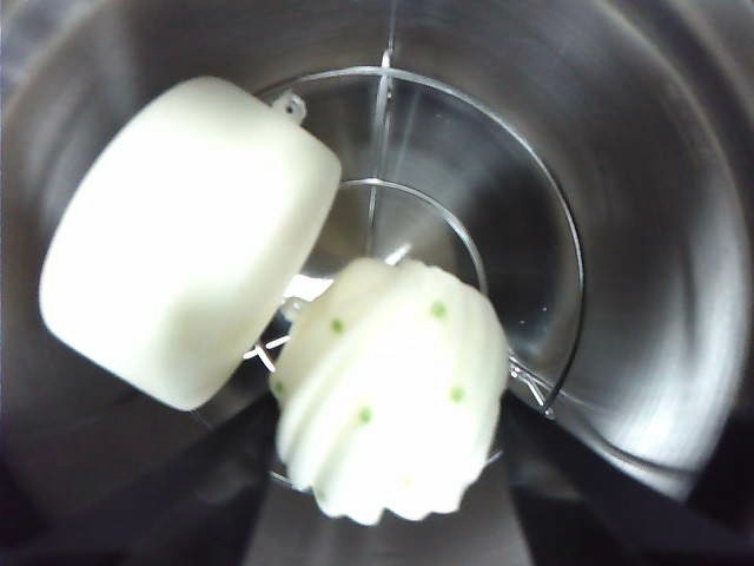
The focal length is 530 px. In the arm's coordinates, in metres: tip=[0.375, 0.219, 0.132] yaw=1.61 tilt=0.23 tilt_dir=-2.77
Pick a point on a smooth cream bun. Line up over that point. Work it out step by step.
Smooth cream bun: pixel (189, 237)
Spot straight below the gripper: (390, 409)
Error right in the image ≈ -0.032 m
Error up in the image ≈ 0.041 m
Image right, in the arm's axes = (cos(yaw), sin(yaw)) = (cos(1.61), sin(1.61)) = (-0.039, 0.999)
Image up, in the arm's axes = (-sin(yaw), cos(yaw)) = (-0.999, -0.039)
Move = error right × image right + error up × image up = -0.032 × (-0.039, 0.999) + 0.041 × (-0.999, -0.039) = (-0.040, -0.034) m
Target = tip + move = (0.375, 0.219) + (-0.040, -0.034) = (0.335, 0.185) m
Distance to move = √((-0.040)² + (-0.034)²) = 0.052 m
Lined up before the move (within 0.02 m)? 0.052 ≥ 0.02, so no
